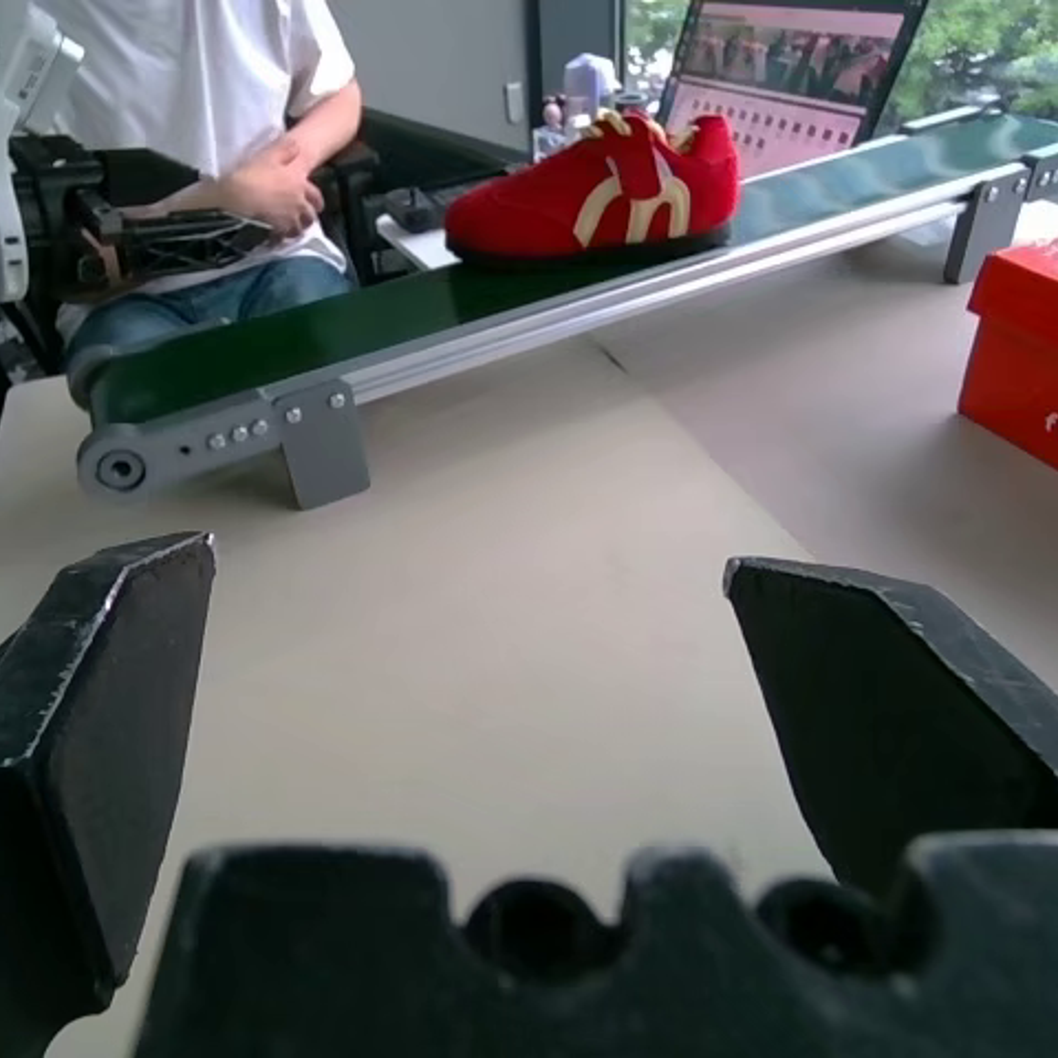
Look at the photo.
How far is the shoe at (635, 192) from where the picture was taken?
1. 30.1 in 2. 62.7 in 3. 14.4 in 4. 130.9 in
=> 3. 14.4 in
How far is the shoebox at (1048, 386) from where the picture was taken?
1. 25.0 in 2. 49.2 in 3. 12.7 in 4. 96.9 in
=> 3. 12.7 in
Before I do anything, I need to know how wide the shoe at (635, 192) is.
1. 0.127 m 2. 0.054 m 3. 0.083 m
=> 2. 0.054 m
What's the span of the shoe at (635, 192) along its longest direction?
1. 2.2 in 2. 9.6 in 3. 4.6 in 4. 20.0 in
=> 3. 4.6 in
